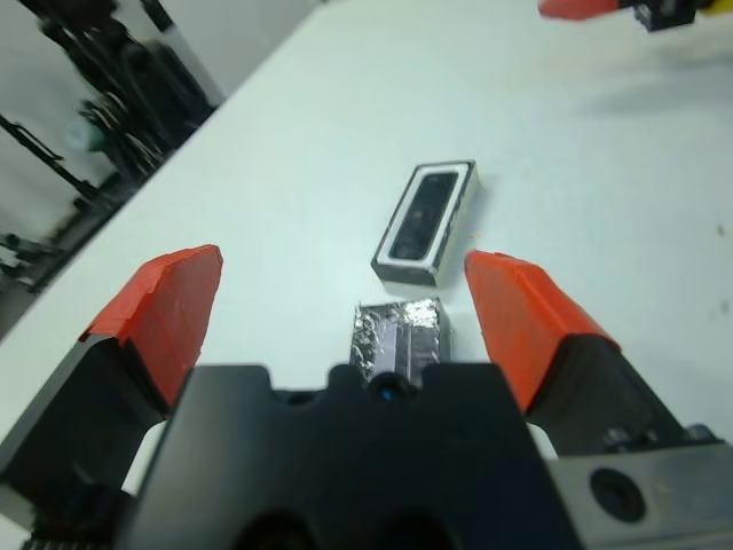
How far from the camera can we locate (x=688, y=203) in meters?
0.196

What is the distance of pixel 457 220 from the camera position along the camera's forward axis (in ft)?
0.777

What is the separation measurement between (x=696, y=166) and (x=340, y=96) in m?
0.378

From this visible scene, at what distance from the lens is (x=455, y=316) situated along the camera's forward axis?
0.212 meters

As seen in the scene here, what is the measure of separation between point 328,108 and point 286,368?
0.358 metres

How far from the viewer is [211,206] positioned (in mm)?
421

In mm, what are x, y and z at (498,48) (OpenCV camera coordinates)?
(167, -263, 373)

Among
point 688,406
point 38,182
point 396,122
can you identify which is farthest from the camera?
point 38,182

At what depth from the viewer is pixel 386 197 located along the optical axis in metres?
0.302

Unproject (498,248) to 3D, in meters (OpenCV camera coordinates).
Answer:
(0.101, -0.027, 0.228)

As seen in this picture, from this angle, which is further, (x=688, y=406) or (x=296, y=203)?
(x=296, y=203)

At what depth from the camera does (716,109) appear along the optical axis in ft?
0.735

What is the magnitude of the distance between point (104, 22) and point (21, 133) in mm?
628

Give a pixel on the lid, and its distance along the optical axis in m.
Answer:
[394,336], 0.193 m

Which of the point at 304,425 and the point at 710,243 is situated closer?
the point at 304,425

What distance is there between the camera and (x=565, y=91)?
29.3 centimetres

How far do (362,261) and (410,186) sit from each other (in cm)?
6.8

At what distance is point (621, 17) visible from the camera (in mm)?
321

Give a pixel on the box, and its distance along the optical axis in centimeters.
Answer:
(427, 218), 23.9 centimeters
